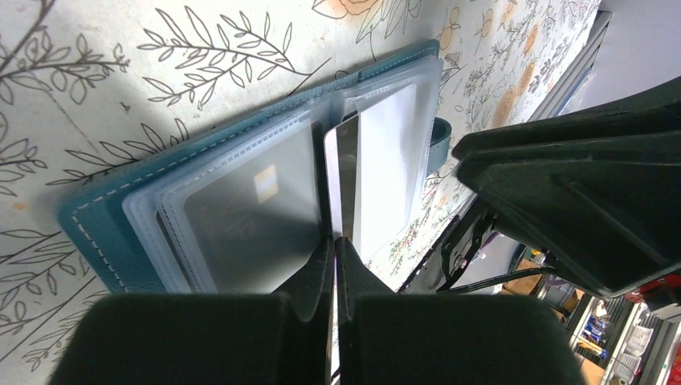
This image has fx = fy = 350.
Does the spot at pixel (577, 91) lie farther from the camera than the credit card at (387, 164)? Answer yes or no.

Yes

